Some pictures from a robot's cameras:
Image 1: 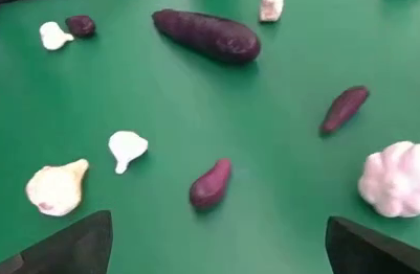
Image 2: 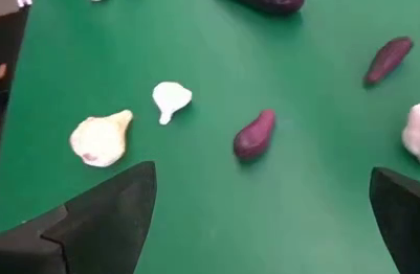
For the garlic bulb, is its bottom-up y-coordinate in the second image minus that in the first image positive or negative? Positive
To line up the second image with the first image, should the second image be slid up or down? Down
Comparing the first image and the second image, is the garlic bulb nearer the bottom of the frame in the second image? No
